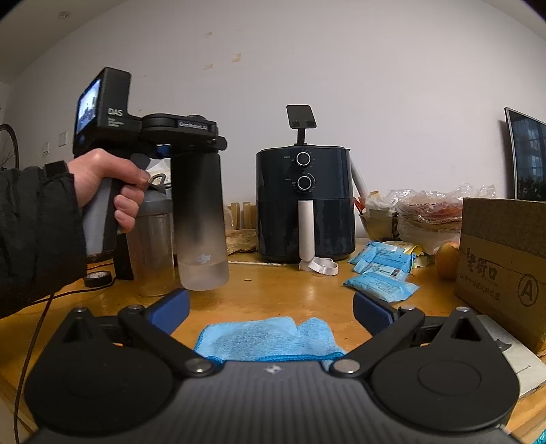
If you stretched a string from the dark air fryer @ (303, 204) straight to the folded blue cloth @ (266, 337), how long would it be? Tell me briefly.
It comes to 372 mm.
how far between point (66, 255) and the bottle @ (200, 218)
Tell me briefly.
approx 180 mm
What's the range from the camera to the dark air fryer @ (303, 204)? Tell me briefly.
Its depth is about 543 mm.
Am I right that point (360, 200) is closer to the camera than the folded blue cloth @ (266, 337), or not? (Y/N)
N
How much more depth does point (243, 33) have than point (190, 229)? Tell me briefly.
Something like 627 mm.
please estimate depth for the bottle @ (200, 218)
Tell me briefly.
It's about 320 mm away.
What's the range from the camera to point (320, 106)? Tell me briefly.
Close to 971 mm.
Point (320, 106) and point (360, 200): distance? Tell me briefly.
It comes to 468 mm.
